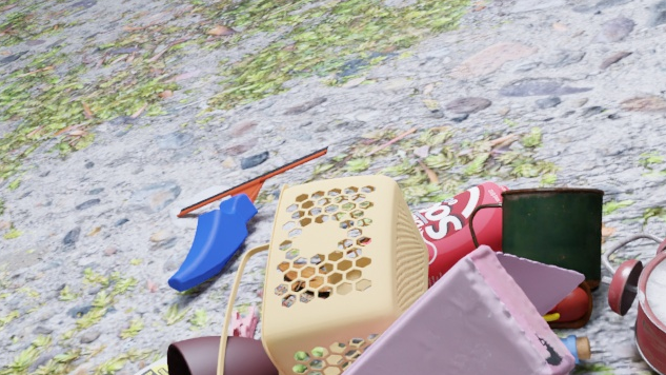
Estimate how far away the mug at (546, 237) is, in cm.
81.7
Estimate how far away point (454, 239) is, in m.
0.85
